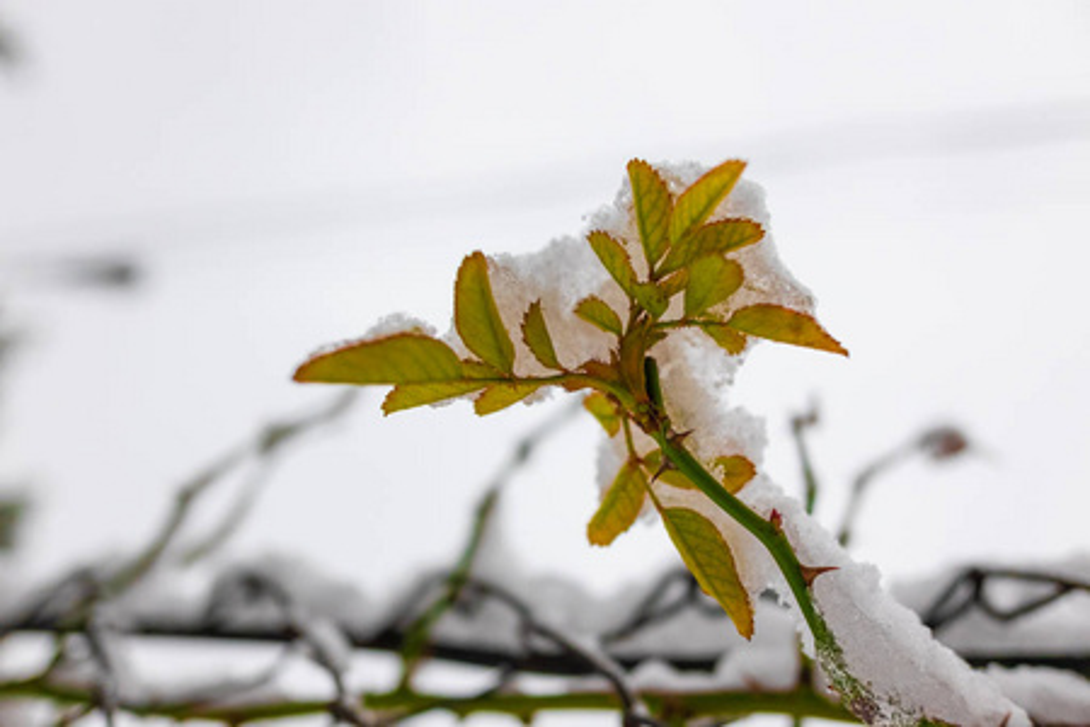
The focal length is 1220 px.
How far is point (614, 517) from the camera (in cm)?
23.6
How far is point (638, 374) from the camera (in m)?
0.21
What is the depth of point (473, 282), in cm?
20.7
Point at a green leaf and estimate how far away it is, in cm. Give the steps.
Location: (386, 362)
Endpoints: (299, 367), (456, 357)
Size in pixels = √((456 - 299)² + (367 - 357)²) = 157 px
Physical size ≈ 2.5 cm
Depth = focal length · physical size / size in pixels = 1220 · 2.5 / 157 = 19.4 cm
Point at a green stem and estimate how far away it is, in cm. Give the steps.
Location: (752, 527)
Endpoints: (664, 432), (834, 648)
Size in pixels = √((834 - 664)² + (648 - 432)²) = 275 px
Physical size ≈ 4.6 cm
Depth = focal length · physical size / size in pixels = 1220 · 4.6 / 275 = 20.4 cm
